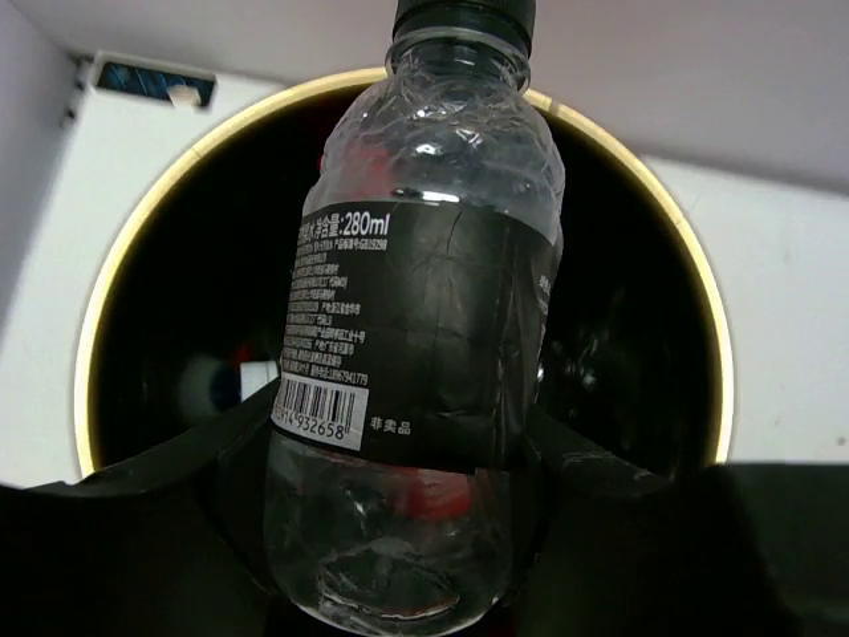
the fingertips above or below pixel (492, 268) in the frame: below
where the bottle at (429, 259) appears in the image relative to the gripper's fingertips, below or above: above
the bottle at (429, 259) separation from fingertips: 6.3 cm
